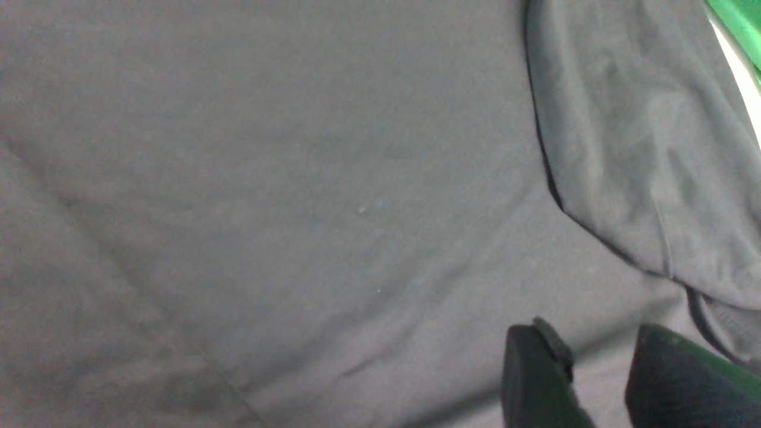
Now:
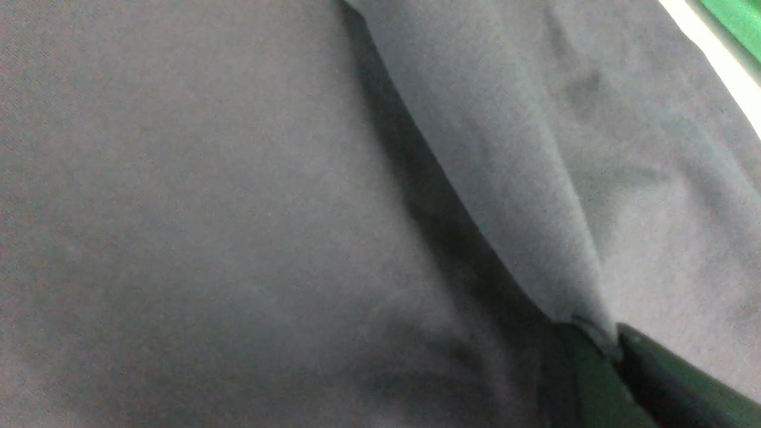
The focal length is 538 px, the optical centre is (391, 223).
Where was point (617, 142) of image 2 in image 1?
[657, 74]
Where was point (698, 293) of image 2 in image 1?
[689, 152]
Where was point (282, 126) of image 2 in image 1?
[495, 44]
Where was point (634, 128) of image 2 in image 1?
[666, 67]
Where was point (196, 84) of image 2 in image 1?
[457, 18]
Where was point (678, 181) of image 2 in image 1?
[685, 96]
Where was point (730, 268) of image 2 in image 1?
[706, 143]
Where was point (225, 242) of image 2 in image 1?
[469, 96]
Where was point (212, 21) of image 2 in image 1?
out of view
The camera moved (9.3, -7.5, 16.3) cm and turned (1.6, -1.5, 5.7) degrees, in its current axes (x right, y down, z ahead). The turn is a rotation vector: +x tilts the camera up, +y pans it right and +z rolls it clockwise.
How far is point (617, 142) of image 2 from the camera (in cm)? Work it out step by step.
Match in image 1: (657, 74)
Lens distortion: small
Without the rotation = (657, 74) rotated by (-1.6, 1.5, -5.7) degrees = (657, 62)
Shift in y = 62 − 142 = -80 px
Pixels from centre = 62 − 223 = -161 px
Depth = (focal length × move down − pixels from centre × move ahead) ÷ shift = (538 × (-7.5) − (-161) × 16.3) ÷ (-80) = (-4035 − (-2624.3)) ÷ (-80) = -1410.7 ÷ (-80) = 17.6 cm
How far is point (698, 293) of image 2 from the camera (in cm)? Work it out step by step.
Match in image 1: (689, 152)
Lens distortion: small
Without the rotation = (689, 152) rotated by (-1.6, 1.5, -5.7) degrees = (698, 136)
Shift in y = 136 − 293 = -157 px
Pixels from centre = 136 − 223 = -87 px
Depth = (focal length × move down − pixels from centre × move ahead) ÷ shift = (538 × (-7.5) − (-87) × 16.3) ÷ (-157) = (-4035 − (-1418.1)) ÷ (-157) = -2616.9 ÷ (-157) = 16.7 cm
